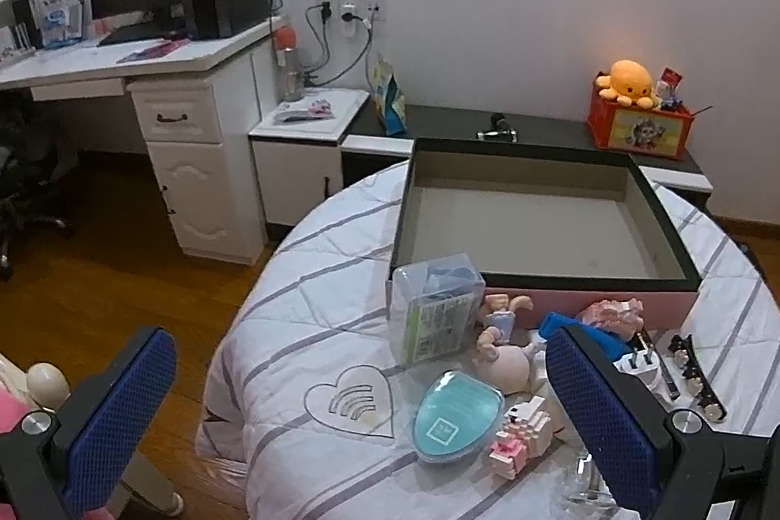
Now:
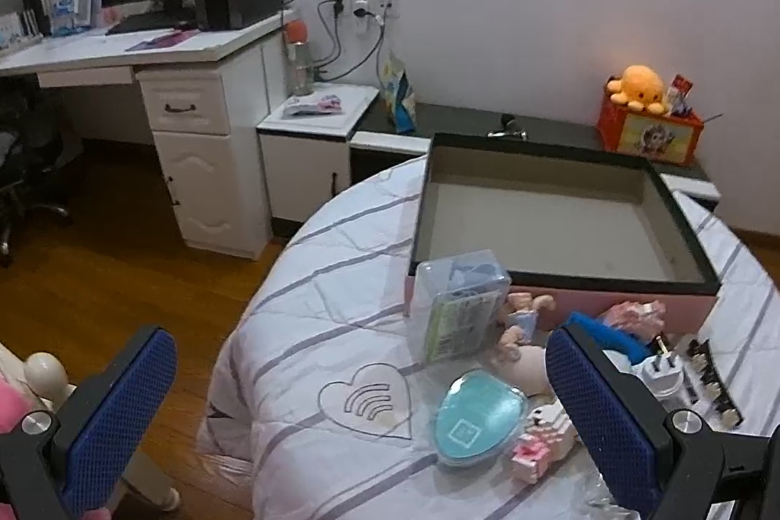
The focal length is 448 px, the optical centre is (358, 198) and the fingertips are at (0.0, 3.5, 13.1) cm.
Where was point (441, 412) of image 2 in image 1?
[421, 411]
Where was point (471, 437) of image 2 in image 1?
[449, 435]
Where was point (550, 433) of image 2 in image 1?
[526, 430]
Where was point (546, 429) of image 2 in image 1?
[522, 427]
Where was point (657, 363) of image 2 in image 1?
[633, 359]
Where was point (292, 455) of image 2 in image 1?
[280, 455]
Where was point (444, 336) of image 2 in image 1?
[423, 338]
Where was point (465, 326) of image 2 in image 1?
[443, 328]
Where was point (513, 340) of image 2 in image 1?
[491, 340]
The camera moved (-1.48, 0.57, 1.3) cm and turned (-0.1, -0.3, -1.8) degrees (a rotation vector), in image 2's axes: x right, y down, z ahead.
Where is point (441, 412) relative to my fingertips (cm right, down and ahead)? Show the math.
Match in image 1: (421, 411)
Lens distortion: too large to triangulate
Depth by eye: about 25.6 cm
Right of the camera: about 5.2 cm
Down from the camera: about 13.5 cm
Offset = (right, down, depth) - fingertips = (5.2, 13.5, 25.6) - (0.0, 3.5, 13.1) = (5.2, 10.0, 12.5) cm
Between the fingers? no
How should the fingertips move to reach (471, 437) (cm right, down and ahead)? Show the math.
Match in image 1: (449, 435)
Lens distortion: too large to triangulate
Depth by eye: about 24.1 cm
Right of the camera: about 7.0 cm
Down from the camera: about 14.7 cm
Offset = (right, down, depth) - fingertips = (7.0, 14.7, 24.1) - (0.0, 3.5, 13.1) = (7.0, 11.2, 11.0) cm
Between the fingers? no
